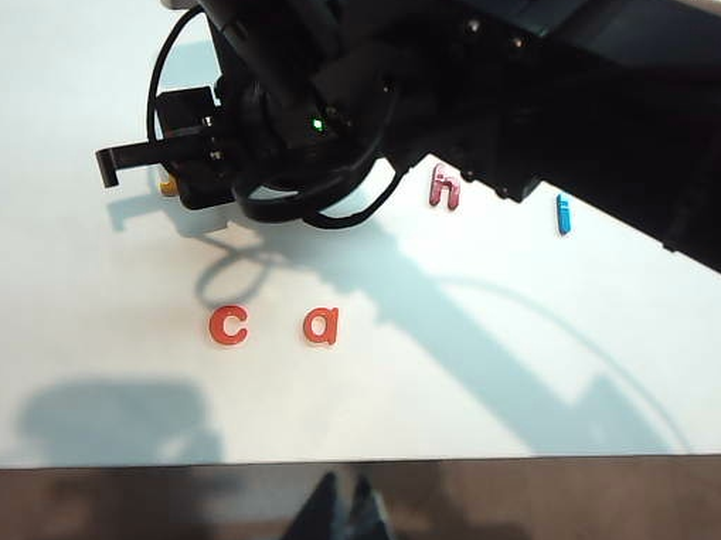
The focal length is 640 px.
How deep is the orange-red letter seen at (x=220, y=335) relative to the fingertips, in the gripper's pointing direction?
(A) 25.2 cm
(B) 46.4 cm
(A) 25.2 cm
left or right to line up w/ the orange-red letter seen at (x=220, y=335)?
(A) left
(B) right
(A) left
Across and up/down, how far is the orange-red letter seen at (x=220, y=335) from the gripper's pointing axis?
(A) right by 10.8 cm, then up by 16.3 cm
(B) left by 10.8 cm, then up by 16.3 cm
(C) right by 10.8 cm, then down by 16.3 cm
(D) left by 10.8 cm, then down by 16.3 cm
(D) left by 10.8 cm, then down by 16.3 cm
